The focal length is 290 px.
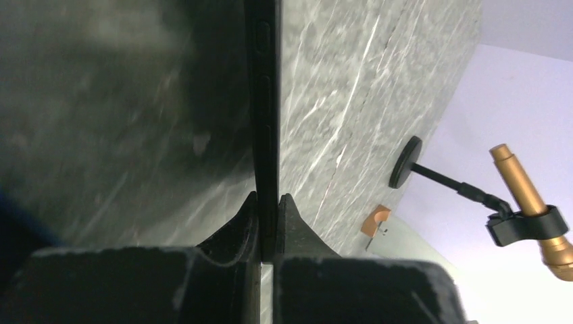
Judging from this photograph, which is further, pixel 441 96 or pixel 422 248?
pixel 422 248

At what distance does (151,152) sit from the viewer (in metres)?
0.115

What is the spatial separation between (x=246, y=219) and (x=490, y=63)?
2.830 feet

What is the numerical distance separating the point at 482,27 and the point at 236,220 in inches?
30.02

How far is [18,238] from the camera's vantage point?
0.090 metres

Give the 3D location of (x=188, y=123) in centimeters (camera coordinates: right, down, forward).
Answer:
(-4.1, -1.7, 12.2)

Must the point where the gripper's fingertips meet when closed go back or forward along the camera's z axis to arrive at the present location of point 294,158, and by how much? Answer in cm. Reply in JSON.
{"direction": "forward", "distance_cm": 6.1}

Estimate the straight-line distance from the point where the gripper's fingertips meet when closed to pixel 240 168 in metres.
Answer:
0.029

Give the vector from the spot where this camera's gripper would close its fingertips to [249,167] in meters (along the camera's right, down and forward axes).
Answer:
(-0.015, -0.015, 0.023)

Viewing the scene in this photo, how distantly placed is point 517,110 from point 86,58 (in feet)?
2.905

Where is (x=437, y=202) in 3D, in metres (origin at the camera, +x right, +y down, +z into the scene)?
(0.426, 0.110, 0.814)

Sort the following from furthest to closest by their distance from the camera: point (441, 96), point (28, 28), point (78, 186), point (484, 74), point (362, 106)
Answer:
point (484, 74) > point (441, 96) > point (362, 106) > point (78, 186) > point (28, 28)

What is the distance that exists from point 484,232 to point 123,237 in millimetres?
879

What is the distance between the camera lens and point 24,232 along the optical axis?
90 mm

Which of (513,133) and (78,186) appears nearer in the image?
(78,186)

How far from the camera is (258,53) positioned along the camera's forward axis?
0.265ft

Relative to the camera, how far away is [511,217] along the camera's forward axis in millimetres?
476

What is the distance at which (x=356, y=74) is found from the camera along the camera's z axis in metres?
0.231

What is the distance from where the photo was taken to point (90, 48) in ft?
0.273

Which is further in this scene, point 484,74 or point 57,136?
point 484,74

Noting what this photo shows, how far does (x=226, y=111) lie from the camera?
137 mm

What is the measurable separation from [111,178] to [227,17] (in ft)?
0.249

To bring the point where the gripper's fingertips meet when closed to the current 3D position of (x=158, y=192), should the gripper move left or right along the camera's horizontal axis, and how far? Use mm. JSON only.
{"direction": "left", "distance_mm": 49}

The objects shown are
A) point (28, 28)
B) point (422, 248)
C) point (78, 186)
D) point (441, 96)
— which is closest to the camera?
point (28, 28)

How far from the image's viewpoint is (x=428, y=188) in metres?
0.826

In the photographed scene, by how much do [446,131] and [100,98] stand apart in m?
0.859

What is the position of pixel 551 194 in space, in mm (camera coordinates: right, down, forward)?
(625, 73, 680)
